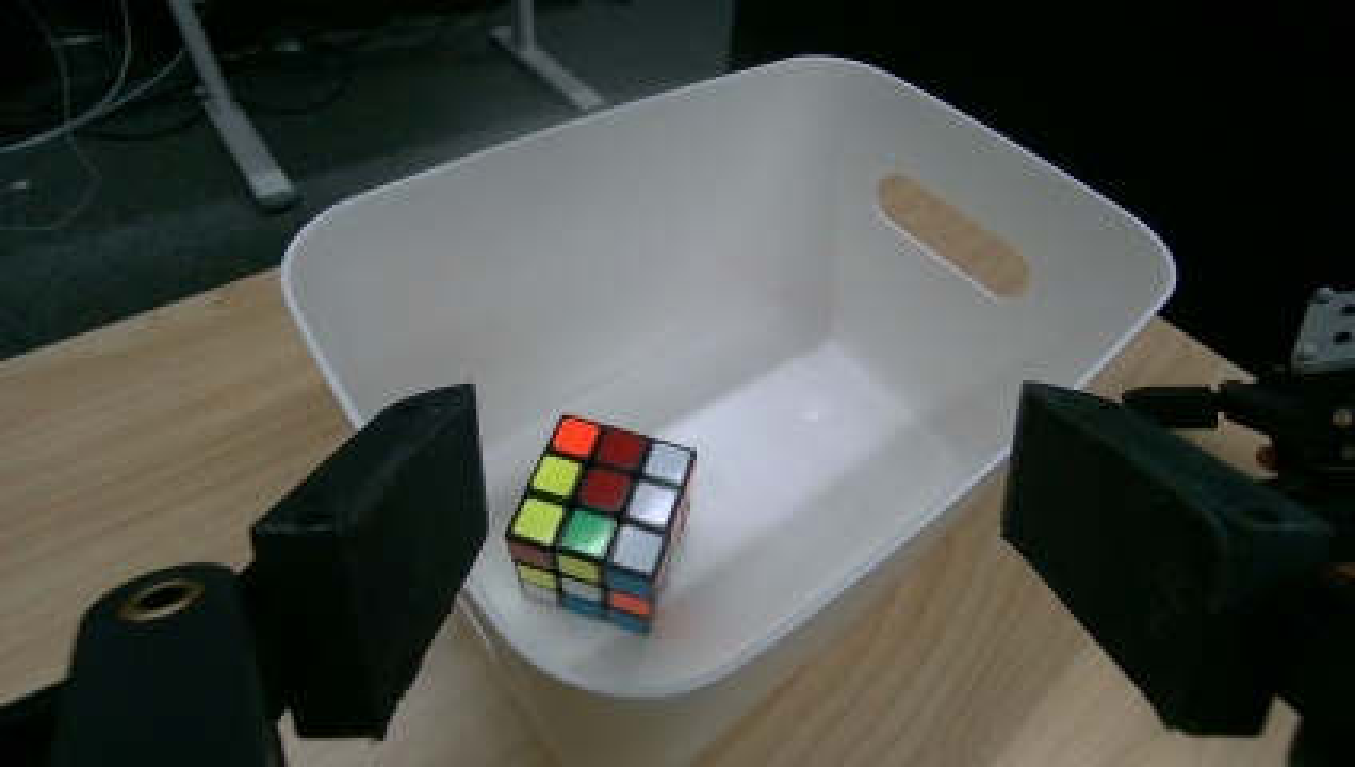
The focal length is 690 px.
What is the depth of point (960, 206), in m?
0.30
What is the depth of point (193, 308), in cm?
37.1
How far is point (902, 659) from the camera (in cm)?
29.0
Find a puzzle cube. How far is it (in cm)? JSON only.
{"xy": [599, 516], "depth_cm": 24.8}
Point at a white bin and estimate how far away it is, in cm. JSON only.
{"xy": [650, 270], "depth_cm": 32.8}
